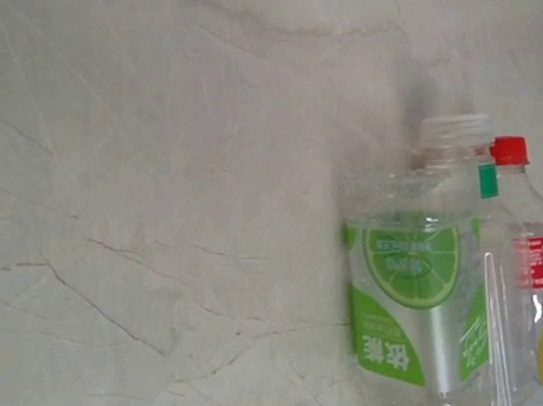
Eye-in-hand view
If the green-labelled bottle located at (419, 310) and the red-capped bottle located at (526, 269) were packed into a tray keeping their left-to-right order from the photo, which end would the green-labelled bottle located at (419, 310) go in, right or left?
=> left
Scanning the image column by column from right to left, which do you reach first, the red-capped bottle located at (526, 269) or the green-labelled bottle located at (419, 310)?
=> the red-capped bottle
